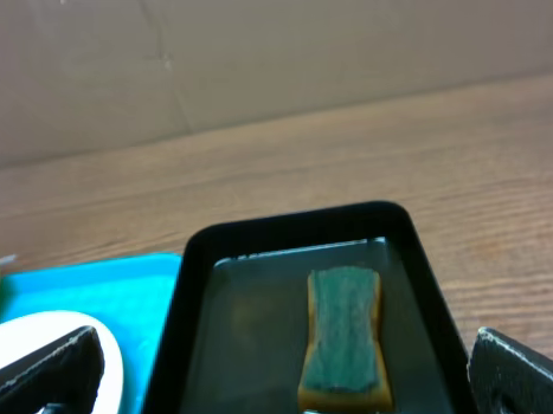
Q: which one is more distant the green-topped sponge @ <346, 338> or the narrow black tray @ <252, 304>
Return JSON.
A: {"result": "narrow black tray"}
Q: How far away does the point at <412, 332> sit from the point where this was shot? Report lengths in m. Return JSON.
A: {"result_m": 0.264}
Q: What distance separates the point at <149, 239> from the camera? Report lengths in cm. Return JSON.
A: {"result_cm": 42.1}
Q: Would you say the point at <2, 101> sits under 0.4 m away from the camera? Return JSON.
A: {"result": false}
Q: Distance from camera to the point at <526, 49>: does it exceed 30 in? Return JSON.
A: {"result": false}
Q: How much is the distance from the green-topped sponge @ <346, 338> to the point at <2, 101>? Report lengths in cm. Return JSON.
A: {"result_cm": 64.6}
